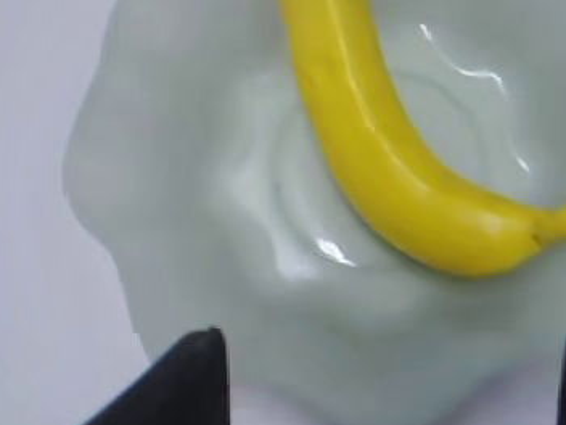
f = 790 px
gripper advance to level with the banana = 156mm
